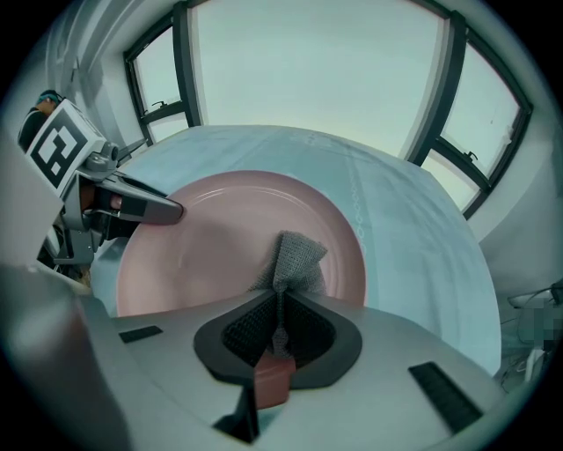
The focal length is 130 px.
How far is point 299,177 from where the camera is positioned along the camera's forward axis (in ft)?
0.826

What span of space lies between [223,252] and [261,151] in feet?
0.967

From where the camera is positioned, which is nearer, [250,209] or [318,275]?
[318,275]

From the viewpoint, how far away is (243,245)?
0.502ft

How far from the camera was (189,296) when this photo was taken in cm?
11.1

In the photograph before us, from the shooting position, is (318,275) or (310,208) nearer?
(318,275)

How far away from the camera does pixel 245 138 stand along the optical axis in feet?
1.325

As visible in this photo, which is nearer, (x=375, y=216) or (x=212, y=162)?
(x=375, y=216)

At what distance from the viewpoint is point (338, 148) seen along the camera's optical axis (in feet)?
1.267

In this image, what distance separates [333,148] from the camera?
15.04 inches

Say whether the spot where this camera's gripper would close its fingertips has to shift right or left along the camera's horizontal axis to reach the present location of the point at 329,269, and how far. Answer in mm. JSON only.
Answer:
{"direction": "right", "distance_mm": 57}

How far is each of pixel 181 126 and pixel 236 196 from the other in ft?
4.634

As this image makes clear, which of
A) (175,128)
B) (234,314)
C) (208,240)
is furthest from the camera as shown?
(175,128)

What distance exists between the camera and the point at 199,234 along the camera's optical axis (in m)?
0.157

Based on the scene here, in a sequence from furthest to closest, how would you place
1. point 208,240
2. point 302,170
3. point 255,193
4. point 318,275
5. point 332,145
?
point 332,145, point 302,170, point 255,193, point 208,240, point 318,275

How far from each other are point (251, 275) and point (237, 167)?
0.231m

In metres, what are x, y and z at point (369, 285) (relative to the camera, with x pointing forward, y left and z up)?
(0.126, -0.100, -0.070)

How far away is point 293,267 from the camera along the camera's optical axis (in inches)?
4.21

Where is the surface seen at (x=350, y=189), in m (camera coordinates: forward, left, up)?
(0.236, -0.136, 0.066)

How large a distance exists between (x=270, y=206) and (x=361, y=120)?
92.9cm

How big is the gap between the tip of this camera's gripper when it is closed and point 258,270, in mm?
33

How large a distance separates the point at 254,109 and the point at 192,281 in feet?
3.572

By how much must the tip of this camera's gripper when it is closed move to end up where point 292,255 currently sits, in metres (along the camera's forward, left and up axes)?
(0.002, -0.017, 0.026)

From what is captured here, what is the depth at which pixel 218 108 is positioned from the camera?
79.6cm

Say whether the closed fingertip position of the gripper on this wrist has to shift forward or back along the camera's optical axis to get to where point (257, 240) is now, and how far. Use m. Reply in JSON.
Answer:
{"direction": "forward", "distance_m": 0.051}

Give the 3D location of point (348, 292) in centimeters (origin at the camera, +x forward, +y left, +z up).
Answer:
(10.2, -6.0, -6.0)

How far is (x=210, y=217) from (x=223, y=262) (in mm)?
72
